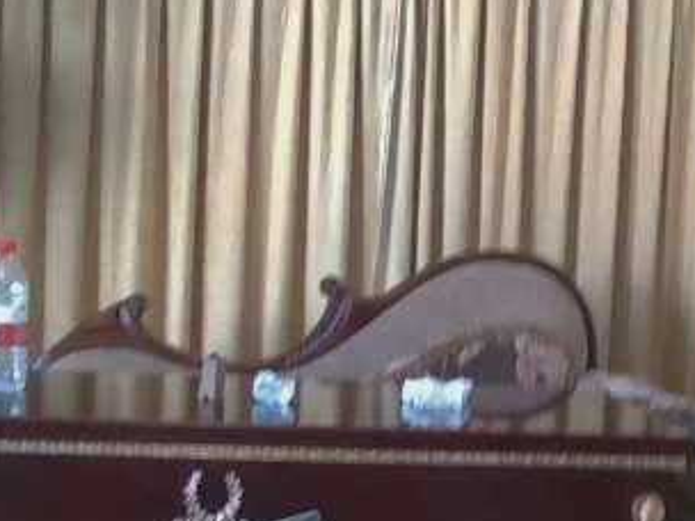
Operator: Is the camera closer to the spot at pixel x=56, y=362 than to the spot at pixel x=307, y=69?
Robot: yes
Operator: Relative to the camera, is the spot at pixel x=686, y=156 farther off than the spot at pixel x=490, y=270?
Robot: yes
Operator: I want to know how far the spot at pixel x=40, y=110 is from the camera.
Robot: 3.25 m
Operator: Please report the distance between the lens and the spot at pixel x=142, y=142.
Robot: 3.24 m
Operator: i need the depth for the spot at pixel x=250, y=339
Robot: 3.22 m
